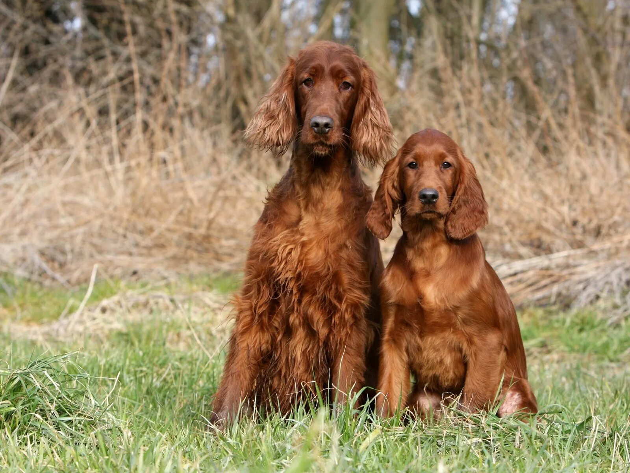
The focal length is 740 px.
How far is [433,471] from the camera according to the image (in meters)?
1.98

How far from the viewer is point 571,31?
33.7ft

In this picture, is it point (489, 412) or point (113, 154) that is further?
point (113, 154)

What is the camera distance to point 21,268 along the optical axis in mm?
6270

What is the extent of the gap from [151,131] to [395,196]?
593 centimetres

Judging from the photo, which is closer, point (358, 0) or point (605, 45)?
point (605, 45)

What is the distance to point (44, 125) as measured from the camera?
8375 mm

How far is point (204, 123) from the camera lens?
27.4ft

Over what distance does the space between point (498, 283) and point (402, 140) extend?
165 inches

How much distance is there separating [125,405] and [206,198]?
14.1ft

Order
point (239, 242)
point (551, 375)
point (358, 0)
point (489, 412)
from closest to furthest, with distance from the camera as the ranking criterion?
1. point (489, 412)
2. point (551, 375)
3. point (239, 242)
4. point (358, 0)

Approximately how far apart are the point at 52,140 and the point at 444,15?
7.50 m

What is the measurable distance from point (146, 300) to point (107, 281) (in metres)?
0.64

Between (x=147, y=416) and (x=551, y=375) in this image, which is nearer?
(x=147, y=416)

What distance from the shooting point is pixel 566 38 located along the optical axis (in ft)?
34.0

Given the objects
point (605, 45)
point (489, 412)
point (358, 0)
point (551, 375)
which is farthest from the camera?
point (358, 0)

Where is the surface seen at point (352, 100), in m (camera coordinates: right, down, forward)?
(0.16, -0.58, 3.12)

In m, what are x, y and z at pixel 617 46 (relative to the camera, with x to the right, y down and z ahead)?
(2.70, -1.70, 6.57)

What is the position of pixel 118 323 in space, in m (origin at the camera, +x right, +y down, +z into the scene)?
(-1.28, 0.56, 4.78)

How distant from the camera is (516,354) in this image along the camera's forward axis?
3.06m

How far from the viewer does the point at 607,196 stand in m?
5.77

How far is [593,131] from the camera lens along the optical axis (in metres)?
6.18

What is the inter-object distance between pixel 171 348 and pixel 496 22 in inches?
357
